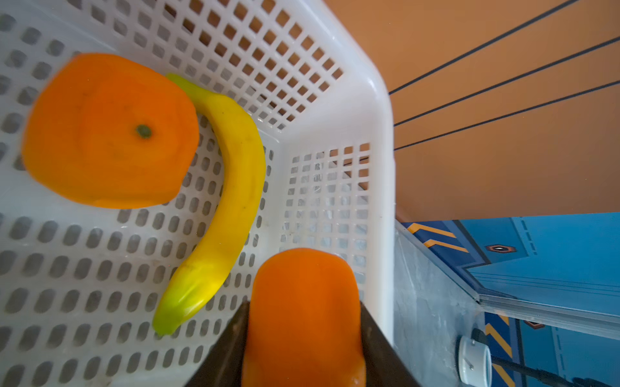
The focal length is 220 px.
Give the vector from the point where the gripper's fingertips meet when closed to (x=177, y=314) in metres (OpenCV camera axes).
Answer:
(-0.073, 0.018, 0.034)

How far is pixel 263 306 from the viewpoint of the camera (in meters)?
0.077

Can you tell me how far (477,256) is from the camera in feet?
1.568

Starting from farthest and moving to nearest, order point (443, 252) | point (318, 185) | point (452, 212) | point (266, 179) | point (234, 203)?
point (443, 252) → point (452, 212) → point (266, 179) → point (318, 185) → point (234, 203)

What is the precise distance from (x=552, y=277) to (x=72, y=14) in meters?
0.790

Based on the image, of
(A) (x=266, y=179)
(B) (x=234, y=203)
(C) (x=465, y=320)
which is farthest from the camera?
(C) (x=465, y=320)

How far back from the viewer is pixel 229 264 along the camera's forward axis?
0.144 m

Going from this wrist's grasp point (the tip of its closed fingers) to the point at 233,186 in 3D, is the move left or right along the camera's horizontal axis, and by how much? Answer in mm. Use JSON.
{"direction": "left", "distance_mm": 48}

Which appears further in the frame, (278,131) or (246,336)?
(278,131)

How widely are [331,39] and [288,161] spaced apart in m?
0.102

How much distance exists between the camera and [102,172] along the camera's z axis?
0.097 meters

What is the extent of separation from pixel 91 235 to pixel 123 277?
0.096 feet

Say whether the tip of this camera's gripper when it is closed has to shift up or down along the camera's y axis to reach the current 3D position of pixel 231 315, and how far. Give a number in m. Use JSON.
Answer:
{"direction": "down", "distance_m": 0.043}

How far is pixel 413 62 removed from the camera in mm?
174

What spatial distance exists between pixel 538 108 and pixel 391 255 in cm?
17.1

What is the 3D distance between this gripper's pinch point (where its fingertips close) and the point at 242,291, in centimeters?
10.3

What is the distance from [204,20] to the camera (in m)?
0.130

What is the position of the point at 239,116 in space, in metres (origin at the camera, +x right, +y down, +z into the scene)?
(-0.048, -0.052, 0.165)

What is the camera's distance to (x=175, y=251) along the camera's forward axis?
15.2cm

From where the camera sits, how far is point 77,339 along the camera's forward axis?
0.386ft

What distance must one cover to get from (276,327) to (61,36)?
188mm

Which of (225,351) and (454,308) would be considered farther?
(454,308)

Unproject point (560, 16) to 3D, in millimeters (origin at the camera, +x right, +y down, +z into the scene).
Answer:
(154, -97, 130)

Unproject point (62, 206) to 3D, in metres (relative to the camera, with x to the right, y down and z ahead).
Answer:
(-0.132, 0.009, 0.120)

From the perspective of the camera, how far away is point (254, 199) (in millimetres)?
159

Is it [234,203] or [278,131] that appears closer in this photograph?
[234,203]
